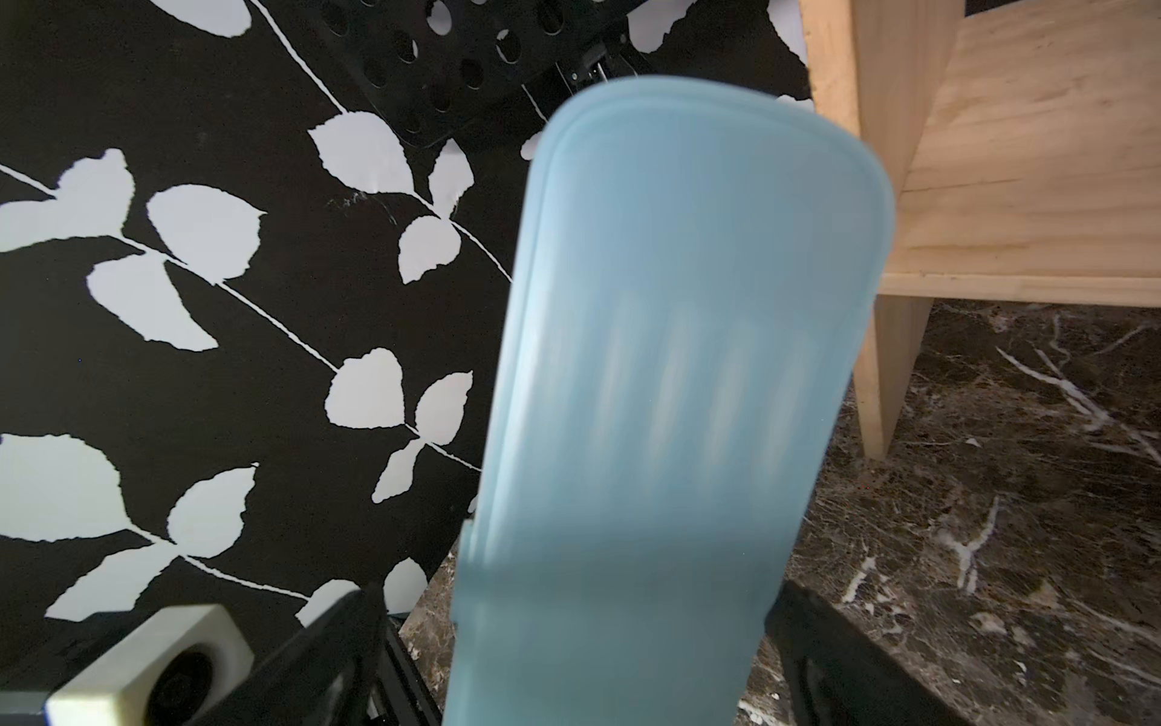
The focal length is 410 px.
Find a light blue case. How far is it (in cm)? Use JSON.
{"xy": [707, 222], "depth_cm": 7.6}
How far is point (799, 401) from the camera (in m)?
0.086
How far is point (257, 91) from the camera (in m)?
0.373
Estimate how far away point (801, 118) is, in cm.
7.3
